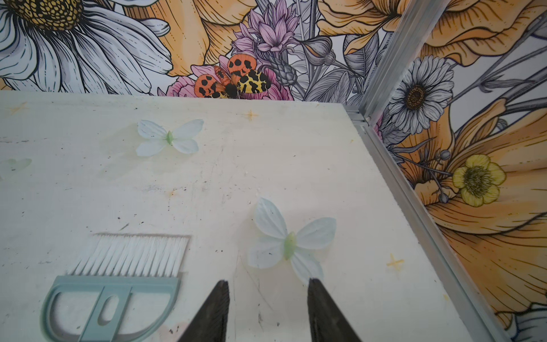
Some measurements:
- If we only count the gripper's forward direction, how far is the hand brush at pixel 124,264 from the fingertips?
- 0.078 m
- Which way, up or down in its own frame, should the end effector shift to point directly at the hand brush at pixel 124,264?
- Down
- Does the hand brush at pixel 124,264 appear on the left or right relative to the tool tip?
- Left
